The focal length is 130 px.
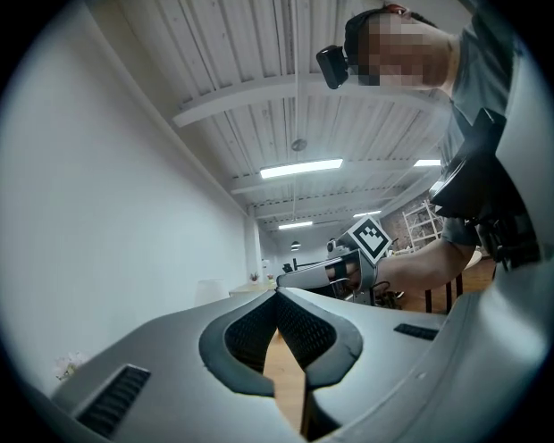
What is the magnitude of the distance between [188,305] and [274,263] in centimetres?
359.7

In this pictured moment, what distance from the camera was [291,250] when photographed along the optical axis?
4849 millimetres

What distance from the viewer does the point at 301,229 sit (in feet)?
16.69

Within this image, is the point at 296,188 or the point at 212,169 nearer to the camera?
the point at 212,169

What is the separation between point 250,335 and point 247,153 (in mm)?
2252

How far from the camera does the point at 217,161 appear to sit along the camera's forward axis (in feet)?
6.55

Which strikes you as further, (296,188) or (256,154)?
(296,188)

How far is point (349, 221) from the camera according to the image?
4810 millimetres

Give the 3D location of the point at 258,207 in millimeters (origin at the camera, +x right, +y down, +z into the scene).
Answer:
(-528, -399, 3831)

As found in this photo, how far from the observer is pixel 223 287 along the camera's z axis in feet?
2.08

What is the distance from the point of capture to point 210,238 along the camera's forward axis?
6.137ft

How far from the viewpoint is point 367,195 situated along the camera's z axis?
11.511 ft

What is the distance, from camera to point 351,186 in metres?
3.16

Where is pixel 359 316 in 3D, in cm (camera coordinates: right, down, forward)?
(4.9, 5.7, 6.3)

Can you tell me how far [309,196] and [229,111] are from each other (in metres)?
2.71

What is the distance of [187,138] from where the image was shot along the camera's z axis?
1261mm

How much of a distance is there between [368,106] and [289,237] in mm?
4385

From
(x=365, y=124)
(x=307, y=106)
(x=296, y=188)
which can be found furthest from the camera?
(x=296, y=188)

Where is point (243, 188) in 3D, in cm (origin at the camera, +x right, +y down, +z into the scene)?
(-65.0, -64.9, 252.1)

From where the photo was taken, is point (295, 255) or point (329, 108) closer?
point (329, 108)

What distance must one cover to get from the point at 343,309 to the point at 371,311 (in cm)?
1.8

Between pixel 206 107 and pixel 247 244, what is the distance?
2989 mm

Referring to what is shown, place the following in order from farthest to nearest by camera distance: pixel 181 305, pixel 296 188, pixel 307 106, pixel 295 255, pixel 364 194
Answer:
1. pixel 295 255
2. pixel 364 194
3. pixel 296 188
4. pixel 307 106
5. pixel 181 305
